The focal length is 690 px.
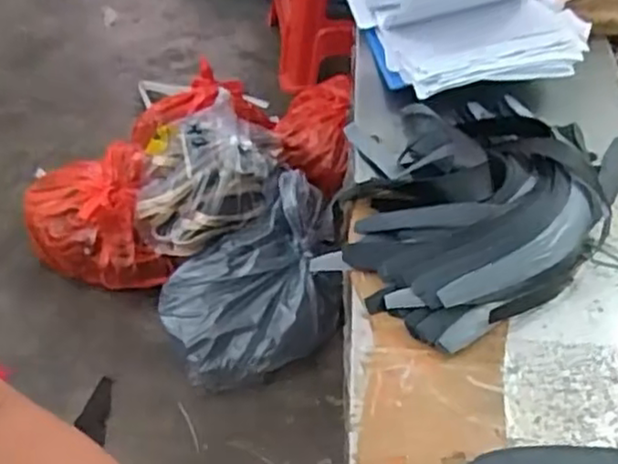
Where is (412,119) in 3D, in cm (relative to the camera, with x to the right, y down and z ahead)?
(8.4, -9.1, 57.8)

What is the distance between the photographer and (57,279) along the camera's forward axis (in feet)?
4.600

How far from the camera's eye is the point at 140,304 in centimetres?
130.6

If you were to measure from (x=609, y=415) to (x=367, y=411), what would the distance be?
13.7cm

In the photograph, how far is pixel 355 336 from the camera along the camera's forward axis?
427mm

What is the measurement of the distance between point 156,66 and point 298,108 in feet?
1.877

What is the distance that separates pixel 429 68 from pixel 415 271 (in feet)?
0.700

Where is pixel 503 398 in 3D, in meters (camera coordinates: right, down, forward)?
(0.112, 0.096, 0.395)

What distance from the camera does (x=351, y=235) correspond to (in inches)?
19.23

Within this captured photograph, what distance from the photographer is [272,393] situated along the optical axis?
1210mm

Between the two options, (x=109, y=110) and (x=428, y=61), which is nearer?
(x=428, y=61)

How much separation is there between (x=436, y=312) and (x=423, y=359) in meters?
0.031

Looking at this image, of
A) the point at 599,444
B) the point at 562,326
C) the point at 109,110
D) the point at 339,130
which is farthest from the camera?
the point at 109,110

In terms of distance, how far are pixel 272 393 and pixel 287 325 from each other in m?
0.124

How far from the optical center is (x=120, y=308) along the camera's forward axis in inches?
52.08

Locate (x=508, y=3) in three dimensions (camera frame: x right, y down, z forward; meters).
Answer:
(0.176, -0.201, 0.633)

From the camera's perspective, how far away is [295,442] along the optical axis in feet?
3.798

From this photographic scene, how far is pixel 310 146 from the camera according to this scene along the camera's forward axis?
4.748 ft

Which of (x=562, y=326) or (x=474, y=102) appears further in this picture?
(x=474, y=102)

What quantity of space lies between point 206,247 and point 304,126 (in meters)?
0.364

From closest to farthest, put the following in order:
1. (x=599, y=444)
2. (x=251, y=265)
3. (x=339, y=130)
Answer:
(x=599, y=444)
(x=251, y=265)
(x=339, y=130)

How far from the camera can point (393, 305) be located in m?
0.432

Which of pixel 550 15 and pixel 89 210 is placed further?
pixel 89 210
